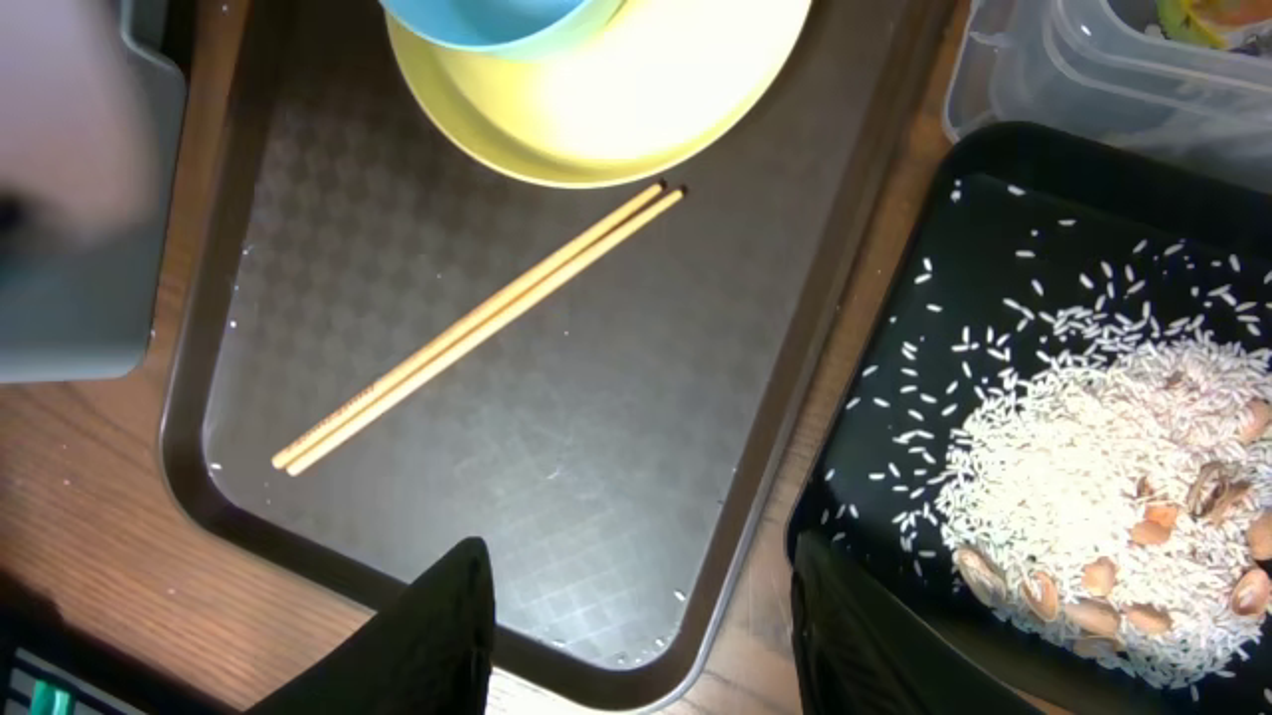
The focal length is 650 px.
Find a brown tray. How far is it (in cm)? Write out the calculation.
Pixel: (585, 447)
Edge pixels: (220, 147), (810, 370)
Span in pixels = sqrt((810 - 220)**2 + (370 - 147)**2) = 631 px
Real span ~ 30.2 cm
Depth = focal length * real span / span in pixels = 650 * 30.2 / 631 = 31.1 cm
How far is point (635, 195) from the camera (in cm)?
28.5
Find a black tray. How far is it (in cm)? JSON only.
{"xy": [1133, 201], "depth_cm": 23.5}
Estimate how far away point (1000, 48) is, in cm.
24.5
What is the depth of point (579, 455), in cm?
30.0
